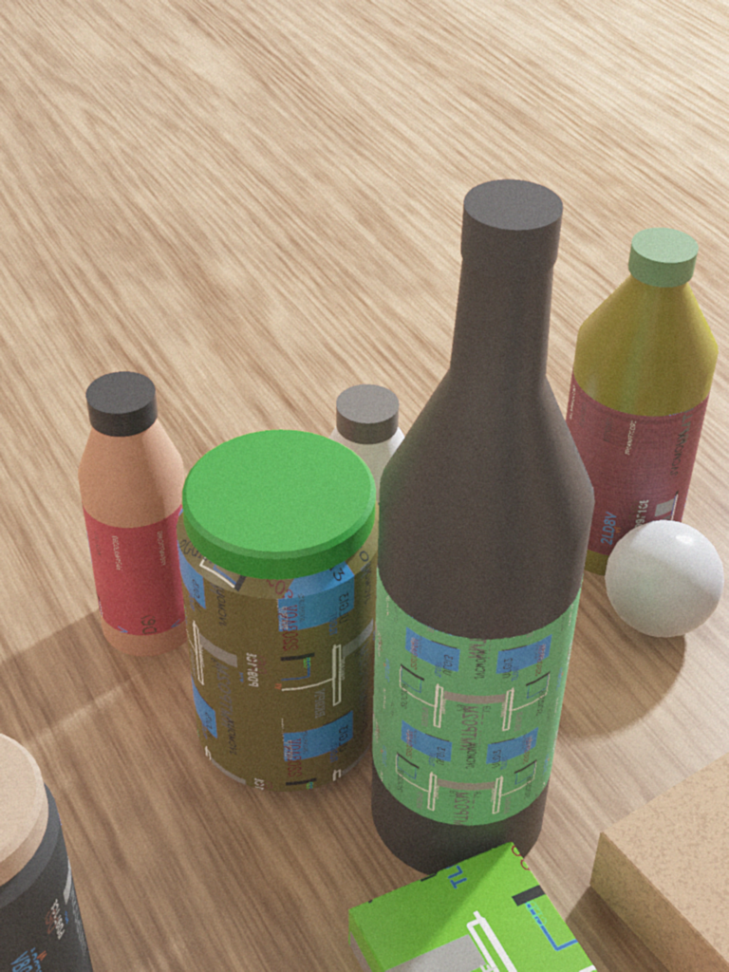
From this vantage point, how far off is the bottle located at x=642, y=391?
649 mm
I'd like the distance from the camera to pixel x=692, y=420.
669 mm
what is distance of the ball located at x=664, y=579 to the camera
660 mm
depth of pixel x=504, y=418
453 mm
